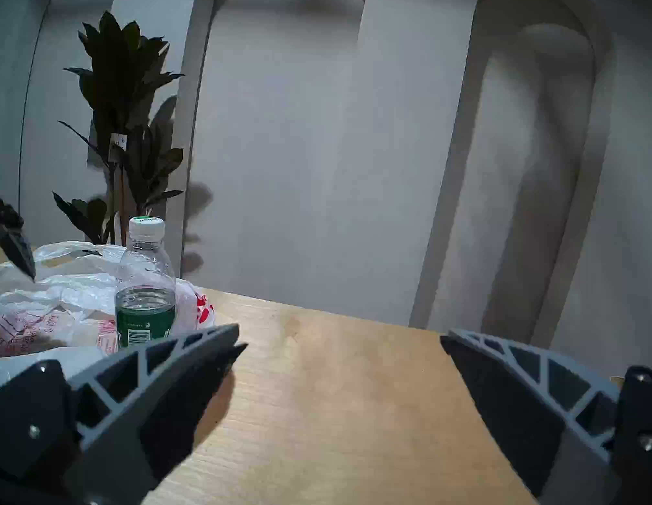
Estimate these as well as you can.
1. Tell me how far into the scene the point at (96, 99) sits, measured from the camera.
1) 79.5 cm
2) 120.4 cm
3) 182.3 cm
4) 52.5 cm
2
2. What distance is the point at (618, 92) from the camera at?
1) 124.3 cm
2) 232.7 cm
1
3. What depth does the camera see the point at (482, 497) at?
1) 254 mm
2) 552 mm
1
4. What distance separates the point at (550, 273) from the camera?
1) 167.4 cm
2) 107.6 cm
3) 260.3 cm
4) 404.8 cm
1
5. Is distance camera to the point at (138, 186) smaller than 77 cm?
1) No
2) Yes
1
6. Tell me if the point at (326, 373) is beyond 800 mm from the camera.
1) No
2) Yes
1
